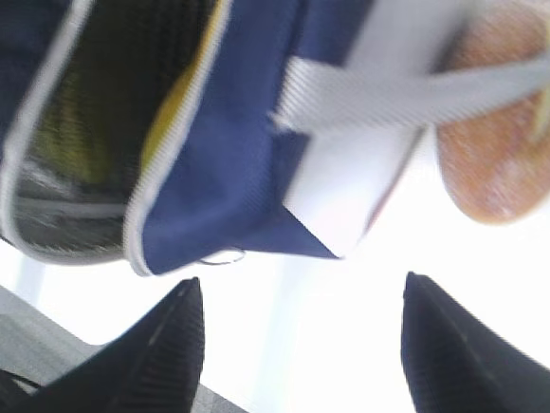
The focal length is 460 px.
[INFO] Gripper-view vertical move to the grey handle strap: up
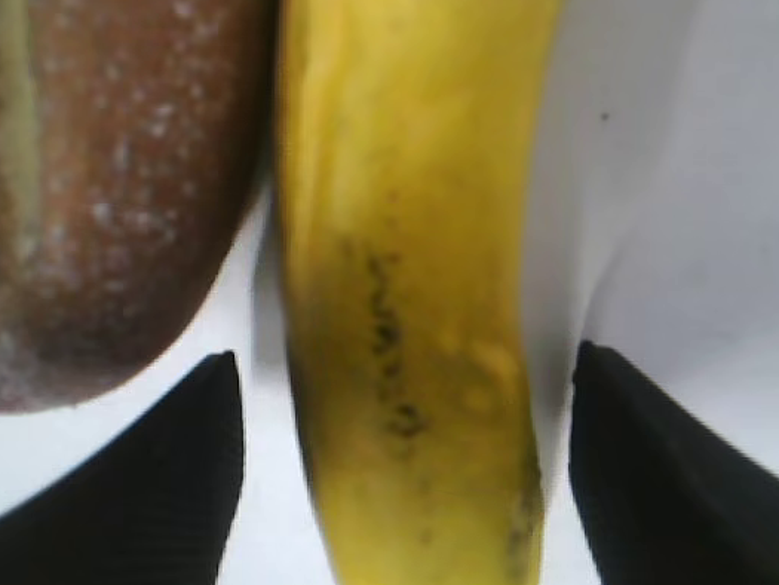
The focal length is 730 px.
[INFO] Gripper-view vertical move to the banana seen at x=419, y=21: up
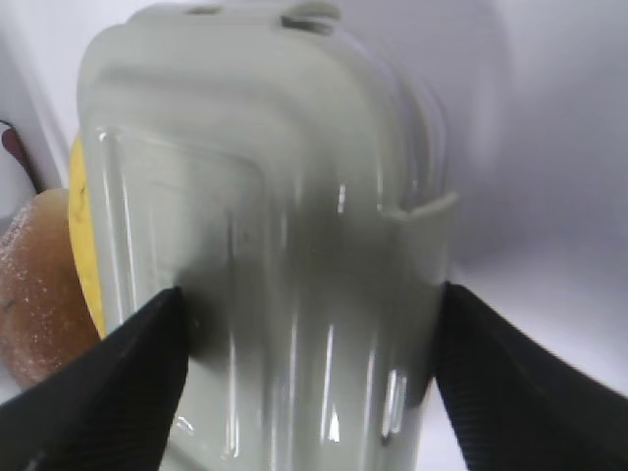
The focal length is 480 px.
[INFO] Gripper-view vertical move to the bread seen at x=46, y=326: down
